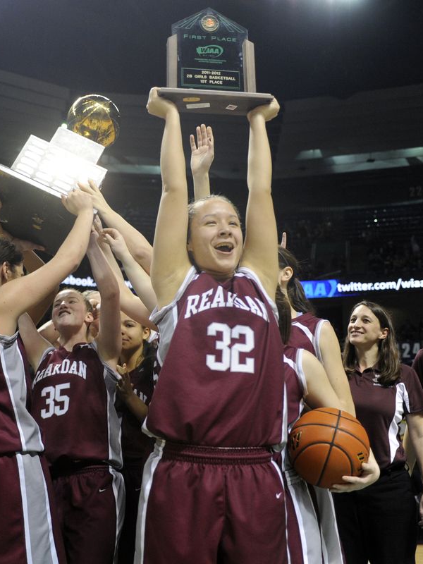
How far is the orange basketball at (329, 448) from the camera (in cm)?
244.1
